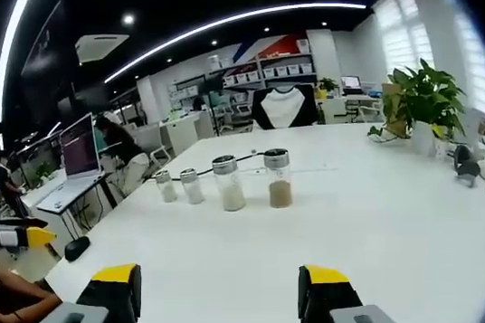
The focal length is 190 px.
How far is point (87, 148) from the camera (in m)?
0.63
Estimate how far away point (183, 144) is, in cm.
370.2
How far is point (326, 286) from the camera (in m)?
0.07
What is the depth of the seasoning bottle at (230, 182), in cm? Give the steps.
True size ≈ 5.0 cm
Opposite edges: (218, 185), (239, 181)
Size in pixels = sqrt((239 - 218)^2 + (185 - 181)^2) = 21 px
Depth = focal length * true size / size in pixels = 190 * 5.0 / 21 = 45.2 cm
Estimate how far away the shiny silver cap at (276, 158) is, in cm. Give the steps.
True size ≈ 5.2 cm
Opposite edges: (264, 158), (289, 158)
Size in pixels = 289 - 264 = 25 px
Depth = focal length * true size / size in pixels = 190 * 5.2 / 25 = 39.5 cm
